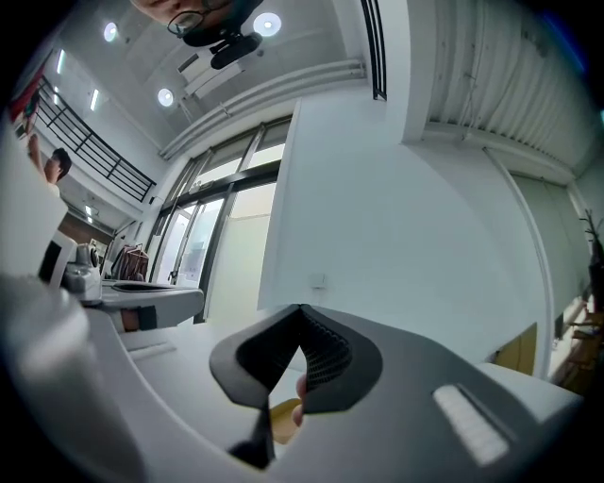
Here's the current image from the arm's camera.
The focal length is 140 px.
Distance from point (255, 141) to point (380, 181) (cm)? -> Around 252.2cm.
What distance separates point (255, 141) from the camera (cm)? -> Around 238.7cm.
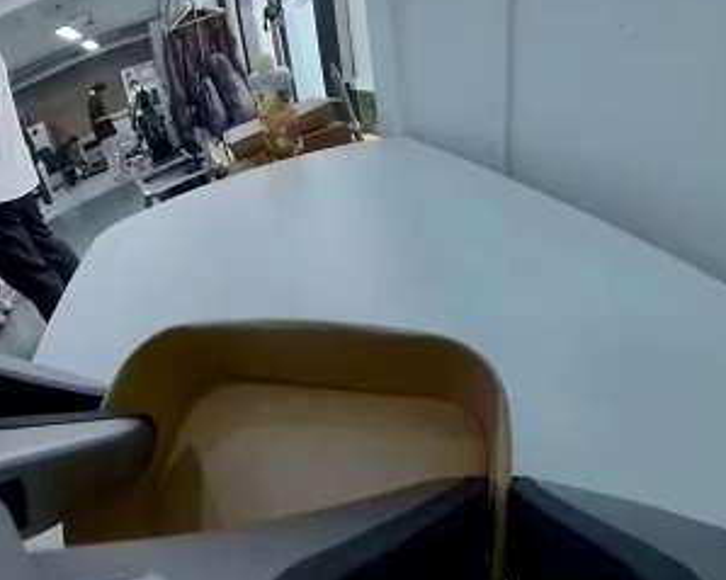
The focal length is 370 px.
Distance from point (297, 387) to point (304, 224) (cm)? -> Around 33.0cm.
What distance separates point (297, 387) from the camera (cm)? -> Around 17.4cm.
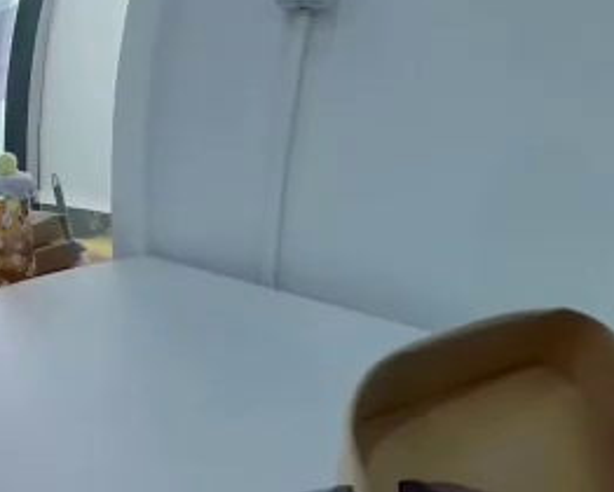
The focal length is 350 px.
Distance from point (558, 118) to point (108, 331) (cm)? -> Around 67.6cm.
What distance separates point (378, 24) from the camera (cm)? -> Around 51.5cm.
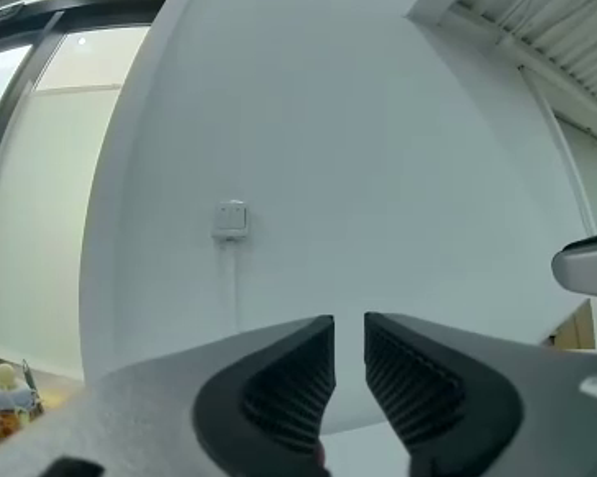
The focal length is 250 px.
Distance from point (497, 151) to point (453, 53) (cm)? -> Around 62.4cm.
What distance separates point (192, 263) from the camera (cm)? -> Around 58.5cm.
